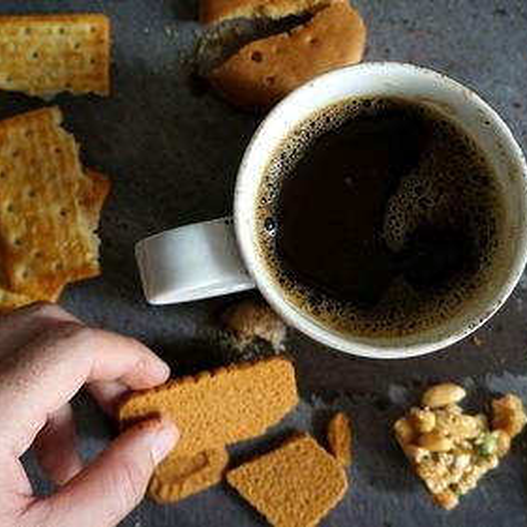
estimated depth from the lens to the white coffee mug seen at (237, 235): 41.9cm
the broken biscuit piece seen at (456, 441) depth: 47.4cm
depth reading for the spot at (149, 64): 48.8cm
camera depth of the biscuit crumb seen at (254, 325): 47.6cm
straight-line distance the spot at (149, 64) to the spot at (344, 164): 8.8cm
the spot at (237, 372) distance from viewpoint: 46.9cm
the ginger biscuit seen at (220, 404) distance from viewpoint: 47.3cm
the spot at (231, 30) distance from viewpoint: 48.8cm
